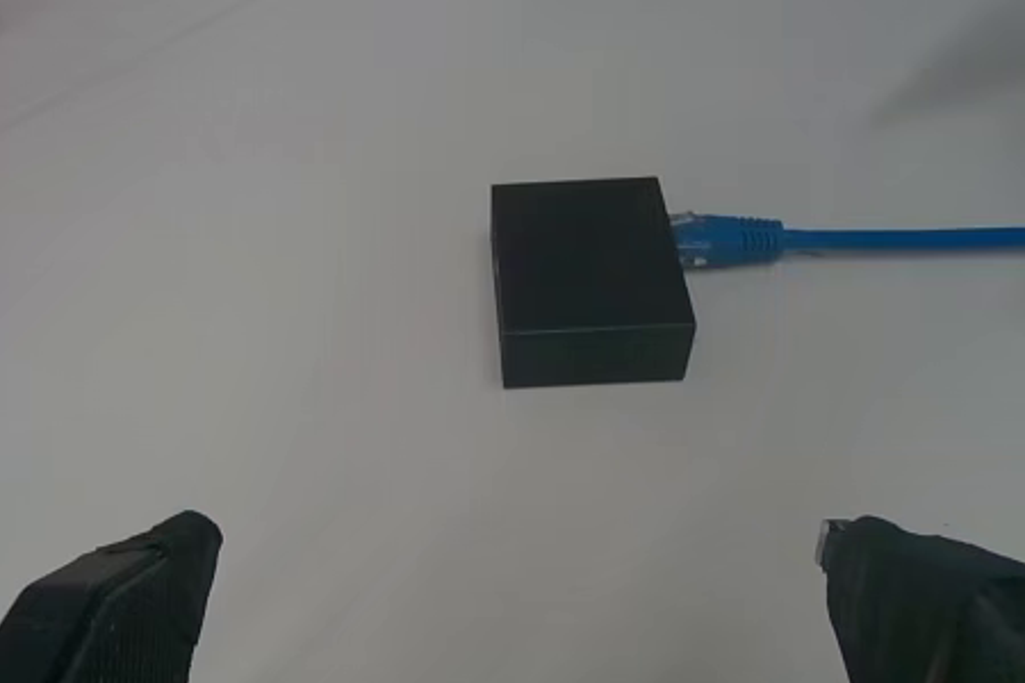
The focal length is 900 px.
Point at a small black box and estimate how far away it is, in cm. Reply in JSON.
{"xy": [595, 310], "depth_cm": 20.5}
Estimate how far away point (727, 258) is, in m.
0.228
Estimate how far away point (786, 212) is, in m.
0.242
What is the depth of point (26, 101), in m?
0.298
